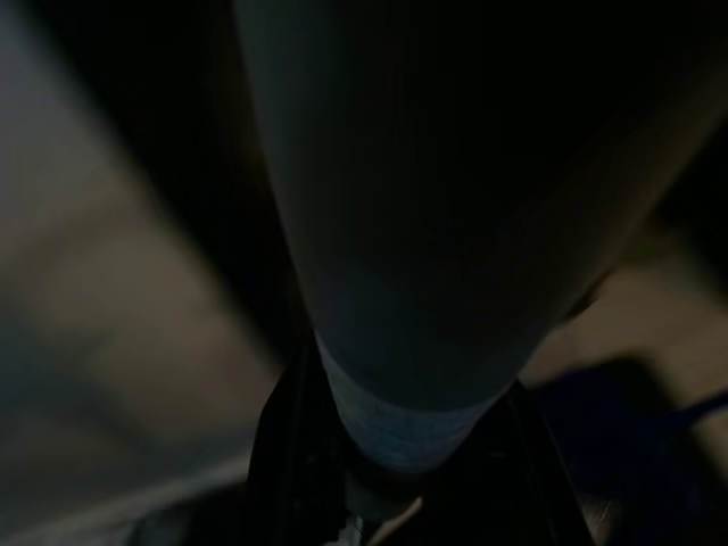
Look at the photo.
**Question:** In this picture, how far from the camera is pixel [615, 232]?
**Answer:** around 4.1 centimetres

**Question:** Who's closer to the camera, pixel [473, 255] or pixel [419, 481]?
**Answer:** pixel [473, 255]

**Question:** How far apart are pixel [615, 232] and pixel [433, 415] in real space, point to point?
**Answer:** around 2.9 centimetres

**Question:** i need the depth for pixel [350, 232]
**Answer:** around 4.2 centimetres

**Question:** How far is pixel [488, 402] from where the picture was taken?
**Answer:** around 5.8 centimetres

